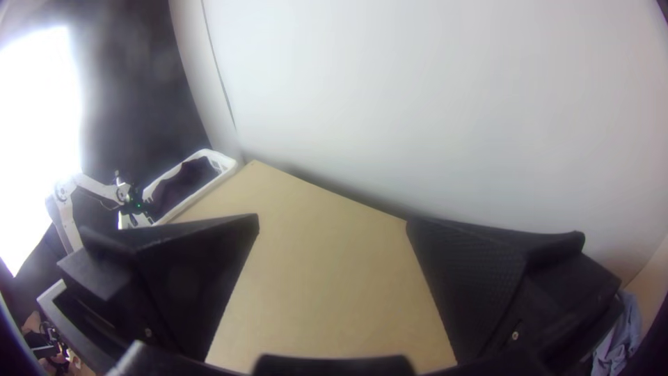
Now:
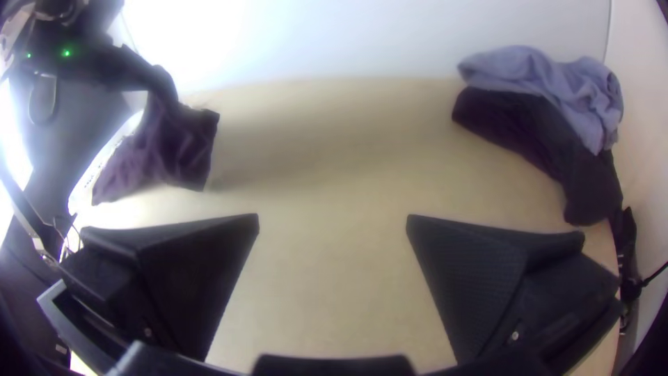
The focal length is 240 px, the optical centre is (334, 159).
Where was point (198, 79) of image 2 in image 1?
[288, 145]
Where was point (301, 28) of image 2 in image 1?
[424, 158]
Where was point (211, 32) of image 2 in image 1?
[315, 110]
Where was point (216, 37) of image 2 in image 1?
[321, 119]
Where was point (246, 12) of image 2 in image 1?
[365, 113]
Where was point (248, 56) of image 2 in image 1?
[354, 156]
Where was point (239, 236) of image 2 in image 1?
on the gripper
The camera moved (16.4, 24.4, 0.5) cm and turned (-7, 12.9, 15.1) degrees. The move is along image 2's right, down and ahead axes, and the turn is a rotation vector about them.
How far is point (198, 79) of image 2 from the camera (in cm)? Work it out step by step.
Same point in image 1: (288, 145)
Lens distortion: too large to triangulate
Depth: about 83.3 cm
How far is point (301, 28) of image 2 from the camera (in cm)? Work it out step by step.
Same point in image 1: (424, 158)
Lens distortion: too large to triangulate
Depth: about 57.6 cm
